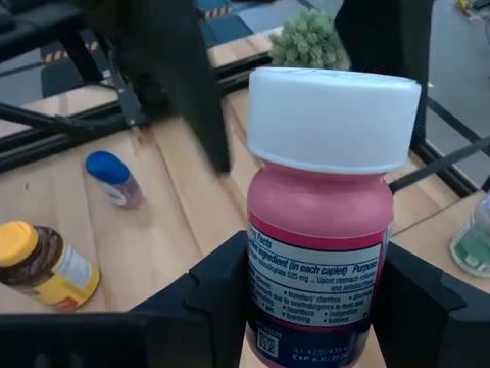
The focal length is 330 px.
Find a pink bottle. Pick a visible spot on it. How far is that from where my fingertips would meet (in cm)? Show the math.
Where the fingertips would meet: at (309, 242), depth ≈ 10.9 cm
Pink bottle: at (333, 117), depth ≈ 6.3 cm
Forward = object depth - fingertip depth = 6.3 - 10.9 = -4.6 cm
Right of the fingertips ≈ 0.0 cm
Down from the fingertips ≈ -3.2 cm
Straight-line distance = sqrt(forward^2 + right^2 + down^2) = sqrt((-4.6)^2 + 0.0^2 + (-3.2)^2) = 5.6 cm
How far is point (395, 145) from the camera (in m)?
0.068
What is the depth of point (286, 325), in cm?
7.7
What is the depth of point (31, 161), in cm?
59.1
